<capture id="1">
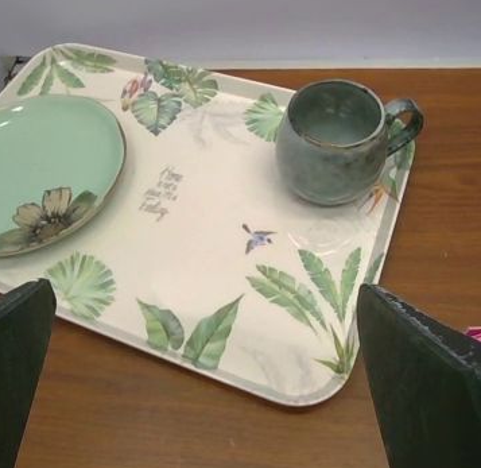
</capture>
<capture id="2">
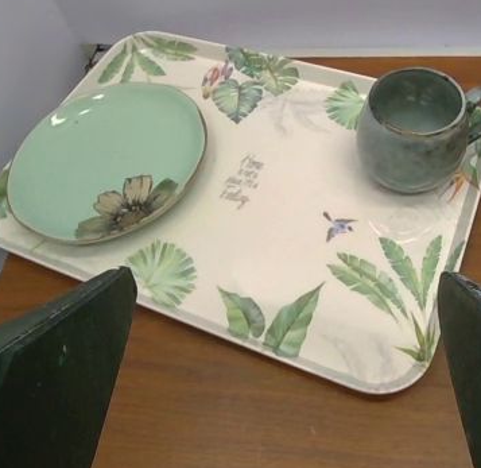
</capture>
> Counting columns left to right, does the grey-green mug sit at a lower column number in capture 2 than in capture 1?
no
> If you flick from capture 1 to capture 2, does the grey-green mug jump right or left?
right
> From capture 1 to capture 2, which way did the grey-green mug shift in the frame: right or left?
right
